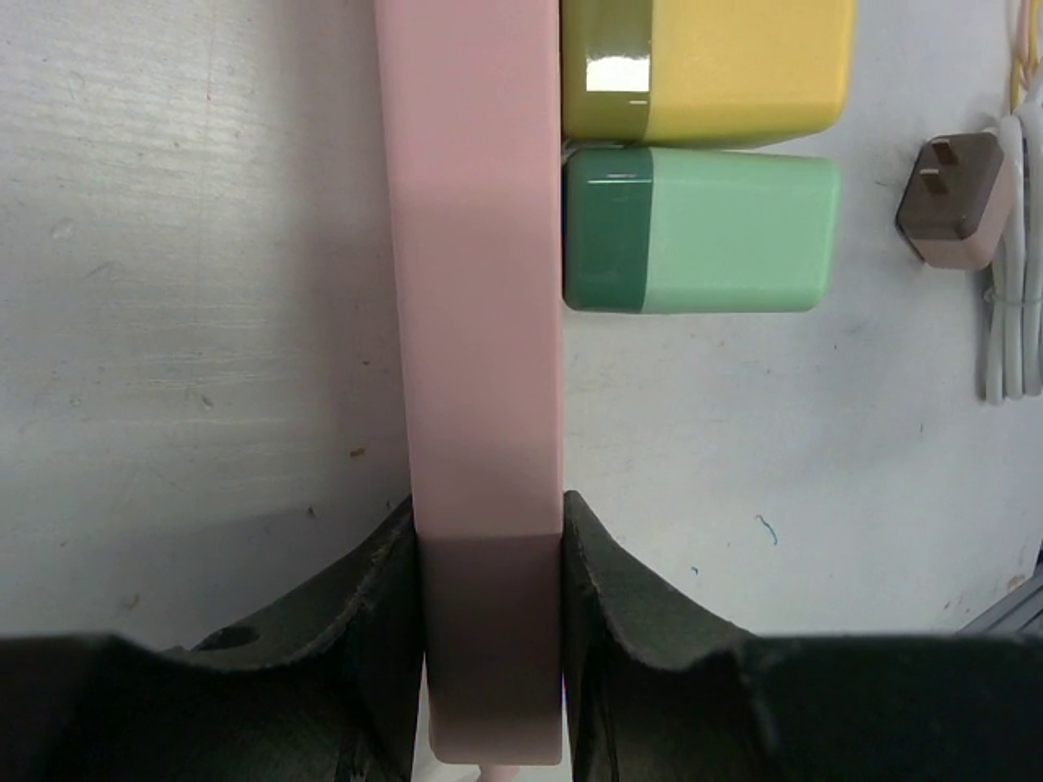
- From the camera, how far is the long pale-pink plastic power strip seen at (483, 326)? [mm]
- 103 millimetres
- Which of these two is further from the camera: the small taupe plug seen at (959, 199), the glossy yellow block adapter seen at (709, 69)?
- The small taupe plug
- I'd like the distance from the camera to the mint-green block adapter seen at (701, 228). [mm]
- 101 millimetres
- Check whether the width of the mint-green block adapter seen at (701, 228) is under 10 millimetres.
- No
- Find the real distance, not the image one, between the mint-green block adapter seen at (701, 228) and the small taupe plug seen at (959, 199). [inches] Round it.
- 8 inches
